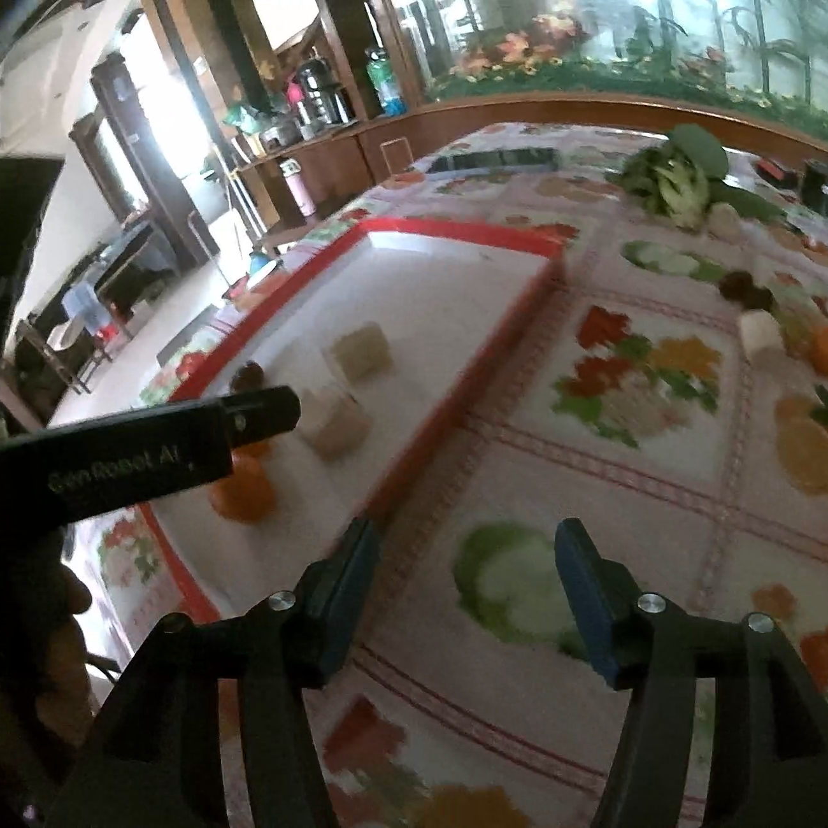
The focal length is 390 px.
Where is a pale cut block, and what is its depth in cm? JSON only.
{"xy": [360, 351], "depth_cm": 21.5}
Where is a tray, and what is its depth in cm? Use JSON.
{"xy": [452, 294], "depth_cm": 26.3}
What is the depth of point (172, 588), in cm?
17.0
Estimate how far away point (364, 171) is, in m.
1.244
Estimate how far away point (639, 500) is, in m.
0.155
